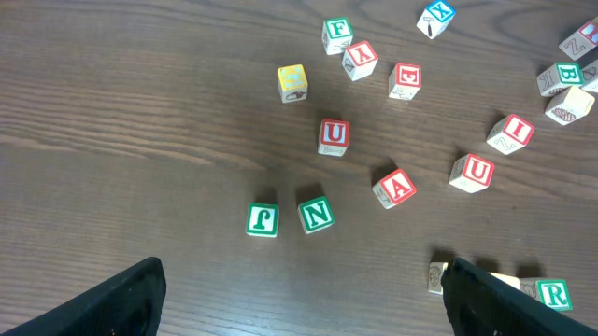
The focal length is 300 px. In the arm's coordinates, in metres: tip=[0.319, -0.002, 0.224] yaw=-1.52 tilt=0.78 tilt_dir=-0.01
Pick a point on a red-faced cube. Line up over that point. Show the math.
Red-faced cube: at (393, 189)
Going straight down, the gripper lands at: (285, 271)
Gap right in the picture ≈ 0.109 m
Gap up in the picture ≈ 0.082 m
Picture right, in the arm's axes = (cos(yaw), sin(yaw)) = (cos(-1.52), sin(-1.52)) = (0.051, -0.999)
Picture up, in the arm's axes = (-sin(yaw), cos(yaw)) = (0.999, 0.051)
Move = gap right × picture right + gap up × picture up = 0.109 × (0.051, -0.999) + 0.082 × (0.999, 0.051) = (0.087, -0.105) m
Target = tip + move = (0.319, -0.002) + (0.087, -0.105) = (0.406, -0.107) m
Distance to move = √(0.087² + (-0.105)²) = 0.136 m
Lined up before moving (within 0.02 m)? 0.136 ≥ 0.02, so no
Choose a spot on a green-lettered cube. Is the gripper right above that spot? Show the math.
Green-lettered cube: at (263, 215)
Going straight down, the gripper lands at: (285, 271)
Gap right in the picture ≈ -0.024 m
Gap up in the picture ≈ 0.052 m
Picture right, in the arm's axes = (cos(yaw), sin(yaw)) = (cos(-1.52), sin(-1.52)) = (0.051, -0.999)
Picture up, in the arm's axes = (-sin(yaw), cos(yaw)) = (0.999, 0.051)
Move = gap right × picture right + gap up × picture up = -0.024 × (0.051, -0.999) + 0.052 × (0.999, 0.051) = (0.051, 0.027) m
Target = tip + move = (0.319, -0.002) + (0.051, 0.027) = (0.370, 0.025) m
Distance to move = √(0.051² + 0.027²) = 0.058 m
Lined up (within 0.02 m)? 0.058 ≥ 0.02, so no
